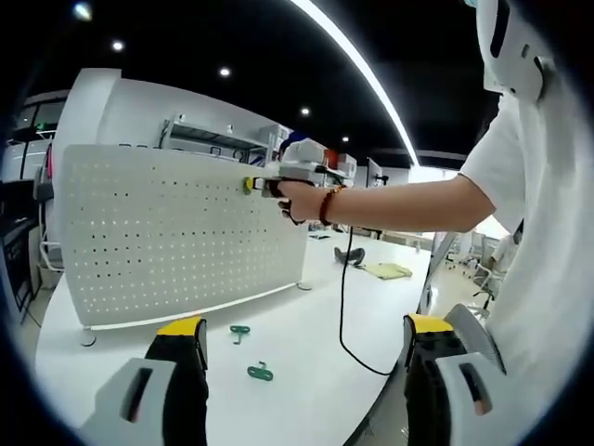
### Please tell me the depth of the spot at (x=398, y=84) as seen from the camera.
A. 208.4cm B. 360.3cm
A

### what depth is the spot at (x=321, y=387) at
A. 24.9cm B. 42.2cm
A

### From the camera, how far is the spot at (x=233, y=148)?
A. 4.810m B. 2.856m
B

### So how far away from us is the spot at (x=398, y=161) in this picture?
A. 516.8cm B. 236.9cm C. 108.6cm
A

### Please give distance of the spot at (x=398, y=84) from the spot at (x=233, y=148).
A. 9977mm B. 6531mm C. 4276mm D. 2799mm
D

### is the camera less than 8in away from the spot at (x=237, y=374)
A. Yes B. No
B

